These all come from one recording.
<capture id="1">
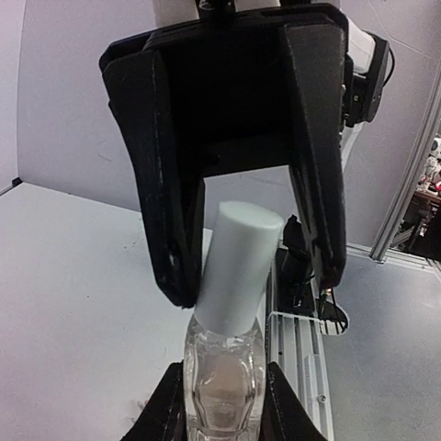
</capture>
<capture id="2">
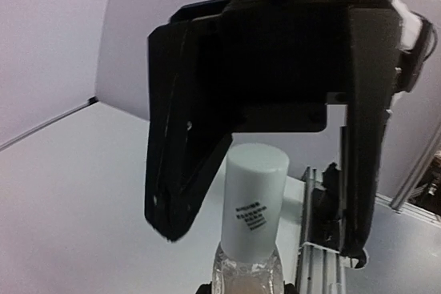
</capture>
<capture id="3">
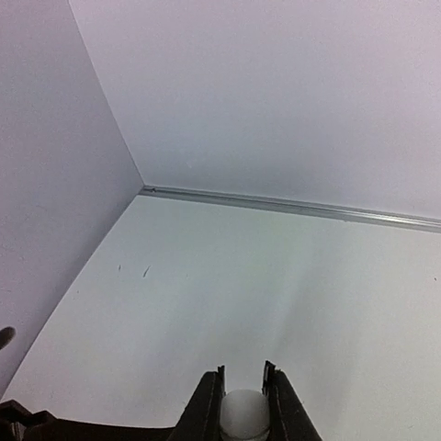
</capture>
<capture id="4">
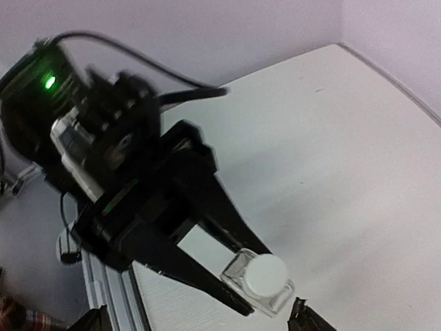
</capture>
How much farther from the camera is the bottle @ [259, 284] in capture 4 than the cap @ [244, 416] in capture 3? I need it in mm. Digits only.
46

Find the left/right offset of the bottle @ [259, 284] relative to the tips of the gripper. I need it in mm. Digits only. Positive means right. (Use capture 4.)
+27

